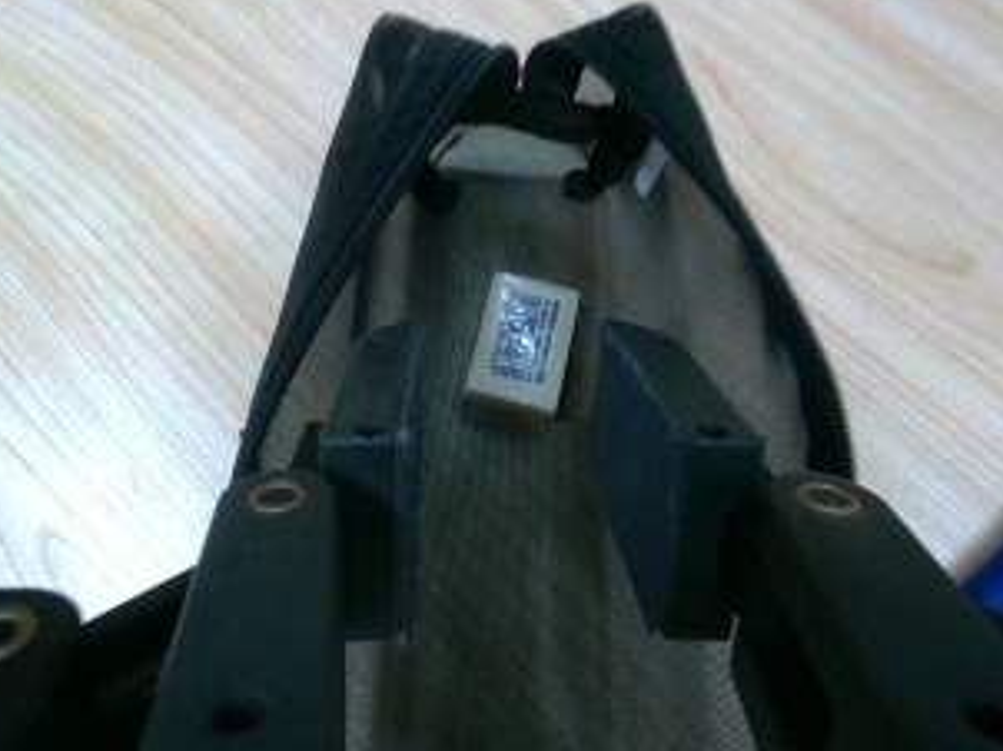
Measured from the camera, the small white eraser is 17.9 centimetres away.
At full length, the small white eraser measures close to 3.2 centimetres.
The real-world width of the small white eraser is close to 2.2 centimetres.
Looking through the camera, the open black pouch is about 12.3 centimetres away.
